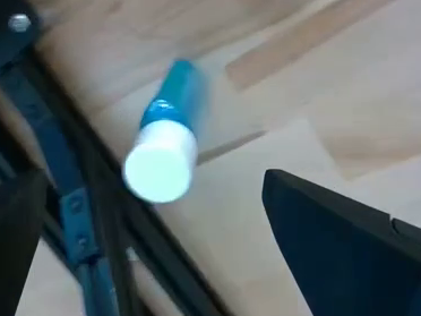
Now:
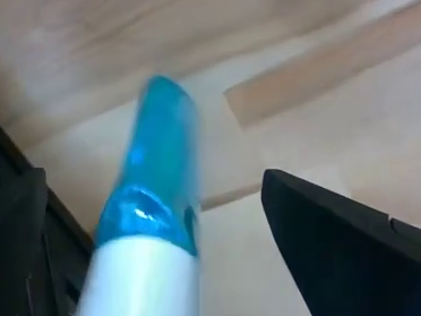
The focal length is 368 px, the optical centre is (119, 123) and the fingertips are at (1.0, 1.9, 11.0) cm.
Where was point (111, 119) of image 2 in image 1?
[148, 90]
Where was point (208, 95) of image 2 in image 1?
[214, 70]
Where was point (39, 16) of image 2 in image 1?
[101, 24]
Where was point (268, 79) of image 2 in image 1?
[253, 56]
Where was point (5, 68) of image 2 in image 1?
[78, 60]
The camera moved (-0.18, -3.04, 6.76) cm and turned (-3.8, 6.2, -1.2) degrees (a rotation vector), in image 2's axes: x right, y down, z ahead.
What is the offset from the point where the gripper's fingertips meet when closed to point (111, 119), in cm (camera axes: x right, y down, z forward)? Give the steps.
Same point in image 1: (148, 90)
Lens distortion: small
Corrected for the turn = (148, 90) rotated by (3.8, -6.2, 1.2) degrees = (109, 66)
Disparity in y = 66 - 119 = -53 px
Pixels from centre = 66 - 123 = -57 px
Depth = (focal length · move down - pixels from centre · move ahead) / disparity = (368 · (-3.04) - (-57) · 6.76) / (-53) = (-1118.72 - (-385.32)) / (-53) = -733.4 / (-53) = 13.8 cm
Right of the camera = (x - centre x) · depth / focal length = (111 - 119) · 13.8 / 368 = -0.3 cm
Down from the camera = (y - centre y) · depth / focal length = (119 - 123) · 13.8 / 368 = -0.1 cm
Offset = (right, down, depth) - fingertips = (-0.3, -0.1, 13.8) - (1.0, 1.9, 11.0) = (-1.3, -2.0, 2.8) cm
Would closing now pinch that exact spot? no
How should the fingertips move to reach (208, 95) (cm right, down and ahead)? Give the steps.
Same point in image 1: (214, 70)
Lens distortion: small
Corrected for the turn = (214, 70) rotated by (3.8, -6.2, 1.2) degrees = (175, 48)
Disparity in y = 48 - 95 = -47 px
Pixels from centre = 48 - 123 = -75 px
Depth = (focal length · move down - pixels from centre · move ahead) / disparity = (368 · (-3.04) - (-75) · 6.76) / (-47) = (-1118.72 - (-507)) / (-47) = -611.72 / (-47) = 13.0 cm
Right of the camera = (x - centre x) · depth / focal length = (208 - 119) · 13.0 / 368 = 3.1 cm
Down from the camera = (y - centre y) · depth / focal length = (95 - 123) · 13.0 / 368 = -1.0 cm
Offset = (right, down, depth) - fingertips = (3.1, -1.0, 13.0) - (1.0, 1.9, 11.0) = (2.1, -2.9, 2.0) cm
Would closing now pinch that exact spot? no
